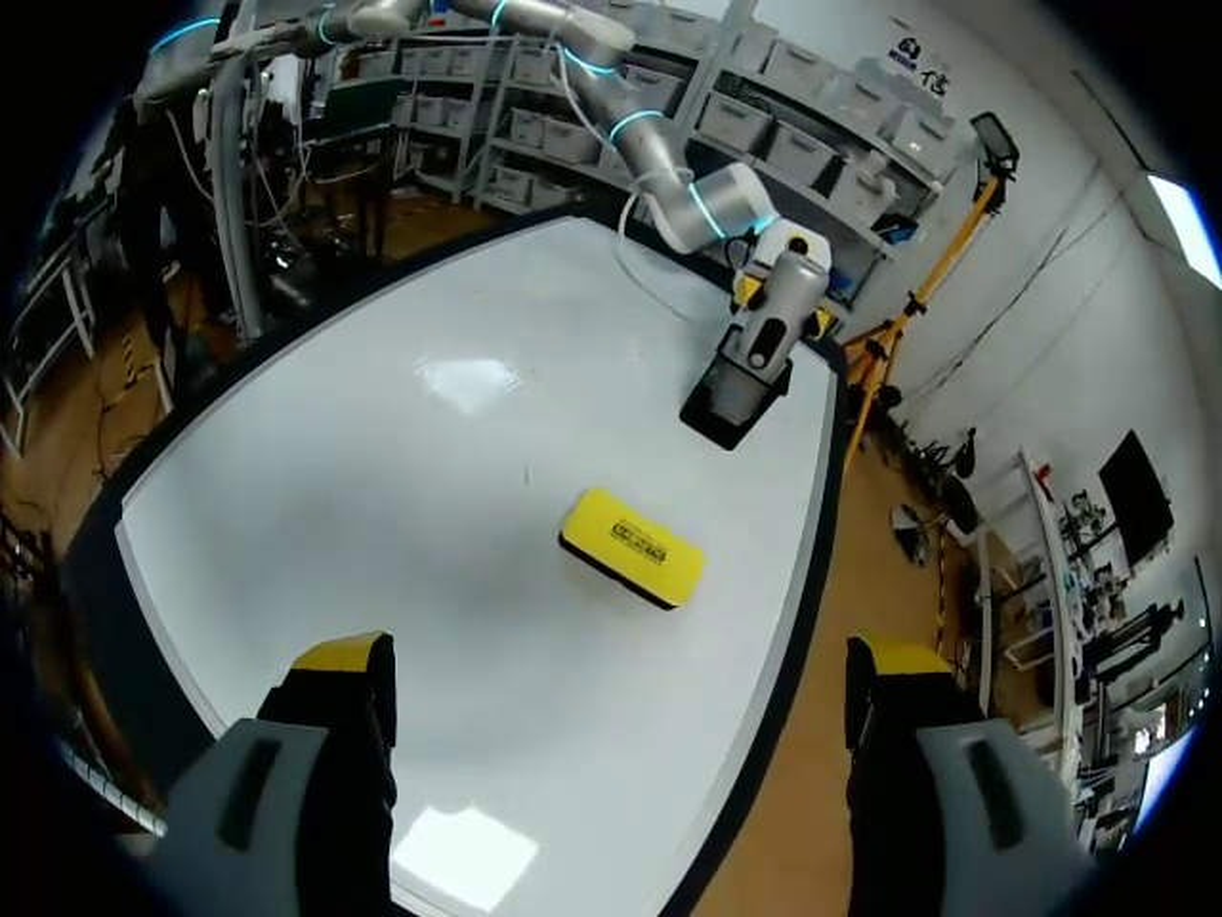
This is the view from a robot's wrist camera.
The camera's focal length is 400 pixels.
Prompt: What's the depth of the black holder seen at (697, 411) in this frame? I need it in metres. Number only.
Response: 0.427

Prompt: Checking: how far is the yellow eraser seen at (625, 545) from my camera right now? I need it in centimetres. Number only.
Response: 29.5

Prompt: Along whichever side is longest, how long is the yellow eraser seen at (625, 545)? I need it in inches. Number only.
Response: 4.4

